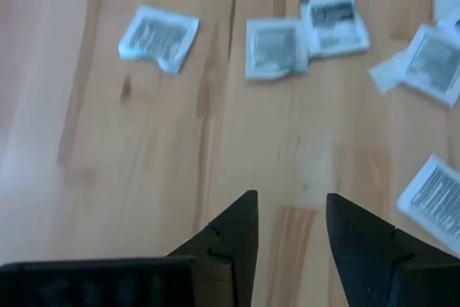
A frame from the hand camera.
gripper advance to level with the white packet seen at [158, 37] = 6.2 in
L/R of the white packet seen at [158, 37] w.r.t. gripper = left
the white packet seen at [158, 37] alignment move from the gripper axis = 4.1 in left, 2.8 in up
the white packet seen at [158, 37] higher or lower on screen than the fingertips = higher
